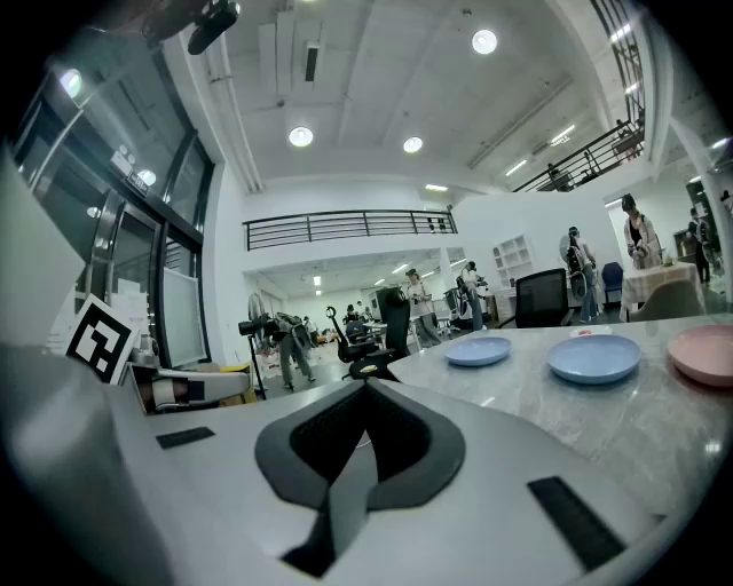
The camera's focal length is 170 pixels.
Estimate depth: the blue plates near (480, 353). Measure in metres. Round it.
about 0.5 meters
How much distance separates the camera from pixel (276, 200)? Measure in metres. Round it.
about 3.8 meters
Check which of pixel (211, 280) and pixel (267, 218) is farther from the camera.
pixel (267, 218)
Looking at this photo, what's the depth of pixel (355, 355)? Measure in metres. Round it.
about 2.2 meters
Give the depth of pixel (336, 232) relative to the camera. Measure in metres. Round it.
about 4.1 meters
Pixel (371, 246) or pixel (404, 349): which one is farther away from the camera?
pixel (371, 246)
